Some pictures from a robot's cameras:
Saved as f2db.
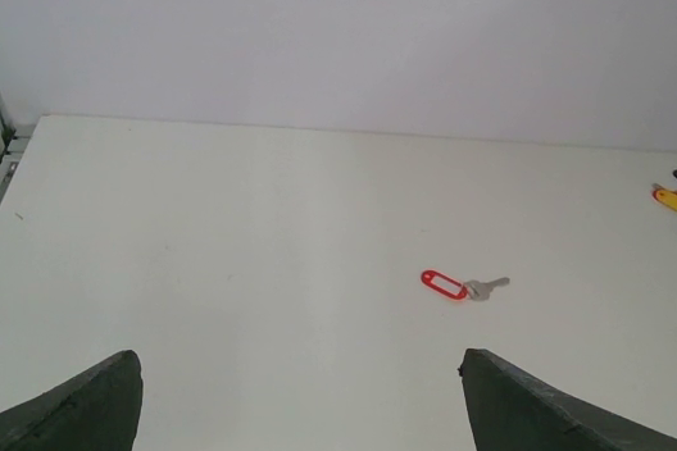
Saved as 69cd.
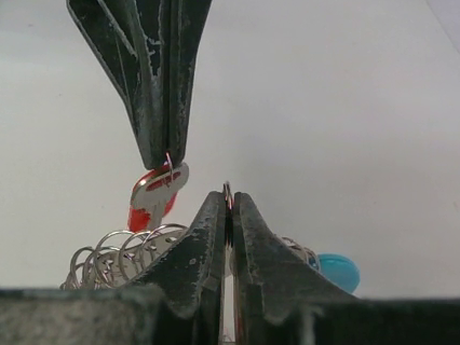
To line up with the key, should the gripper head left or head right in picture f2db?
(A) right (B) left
(A)
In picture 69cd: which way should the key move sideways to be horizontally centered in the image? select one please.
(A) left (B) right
(B)
